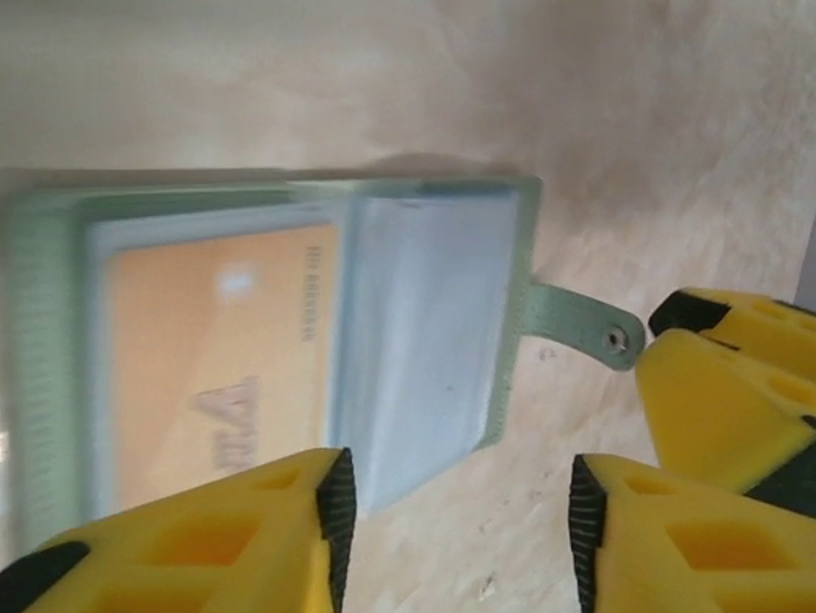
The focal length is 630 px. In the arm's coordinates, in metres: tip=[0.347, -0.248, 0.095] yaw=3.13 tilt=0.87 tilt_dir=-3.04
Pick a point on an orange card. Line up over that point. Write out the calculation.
Orange card: at (218, 319)
Going straight down, the gripper lands at: (207, 326)
Offset right in the image ≈ 0.003 m
Offset up in the image ≈ 0.001 m
Image right, in the arm's axes = (cos(yaw), sin(yaw)) = (cos(3.13), sin(3.13)) = (-1.000, 0.012)
Image up, in the arm's axes = (-sin(yaw), cos(yaw)) = (-0.012, -1.000)
Move = offset right × image right + offset up × image up = 0.003 × (-1.000, 0.012) + 0.001 × (-0.012, -1.000) = (-0.003, -0.001) m
Target = tip + move = (0.347, -0.248) + (-0.003, -0.001) = (0.344, -0.249) m
Distance to move = √((-0.003)² + (-0.001)²) = 0.003 m
Lined up already (within 0.02 m)? 0.003 < 0.02, so yes
